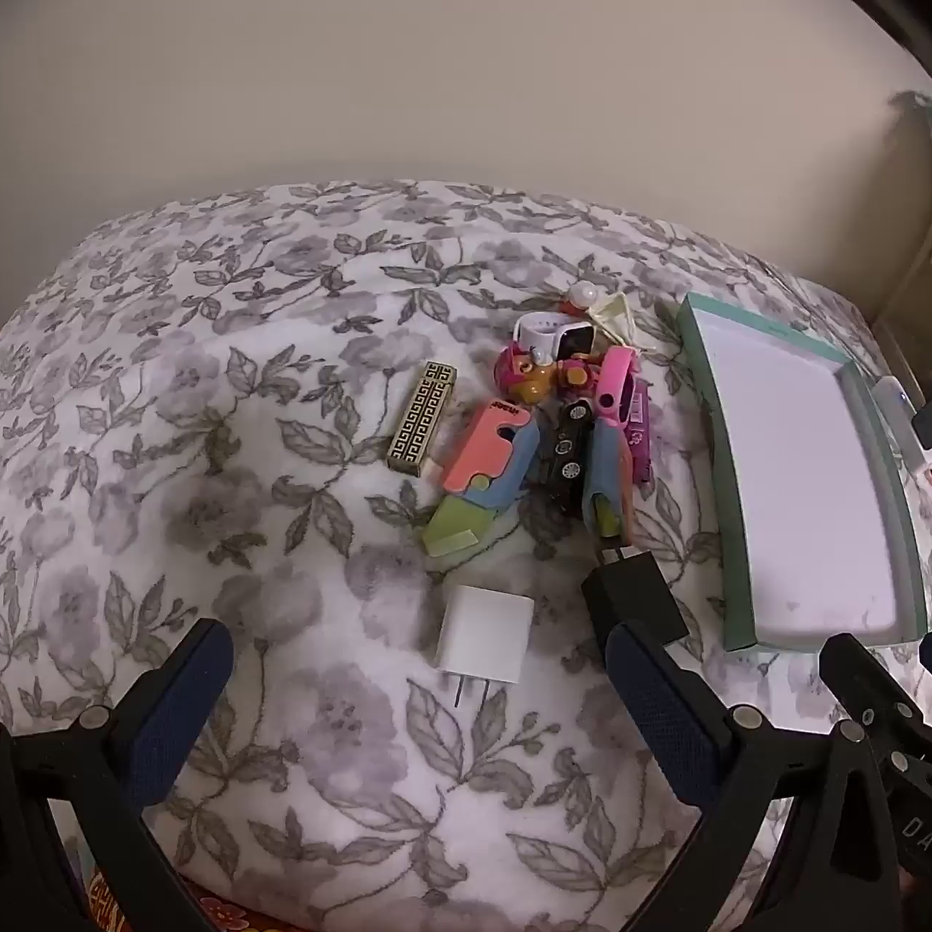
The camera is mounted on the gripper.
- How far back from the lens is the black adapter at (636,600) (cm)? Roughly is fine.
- About 20 cm.
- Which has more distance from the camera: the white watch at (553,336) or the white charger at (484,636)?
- The white watch.
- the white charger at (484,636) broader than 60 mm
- Nope.
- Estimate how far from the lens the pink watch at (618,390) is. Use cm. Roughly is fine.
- About 23 cm.
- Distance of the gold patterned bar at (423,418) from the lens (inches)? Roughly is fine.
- About 10 in.
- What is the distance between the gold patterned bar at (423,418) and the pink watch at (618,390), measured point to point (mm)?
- About 117 mm.
